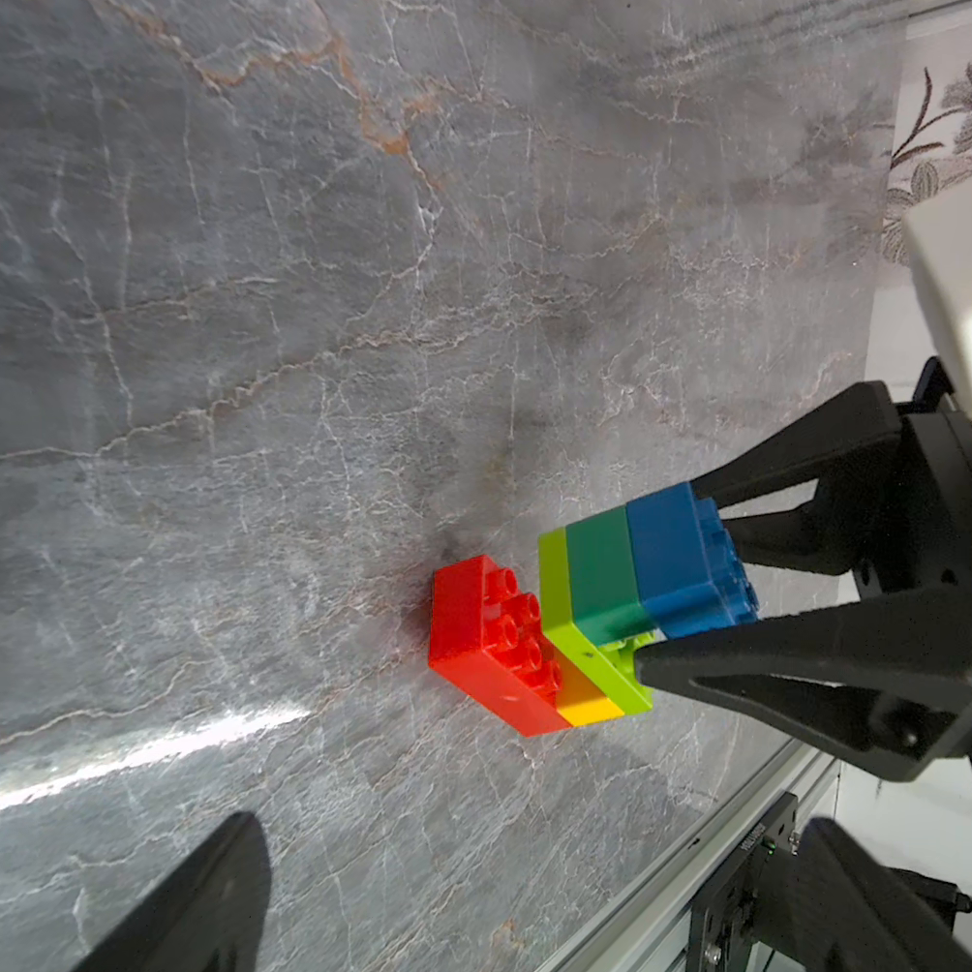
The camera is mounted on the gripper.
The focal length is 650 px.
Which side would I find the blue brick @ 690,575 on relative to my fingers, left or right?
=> Right
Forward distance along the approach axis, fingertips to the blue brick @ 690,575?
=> About 3.2 in
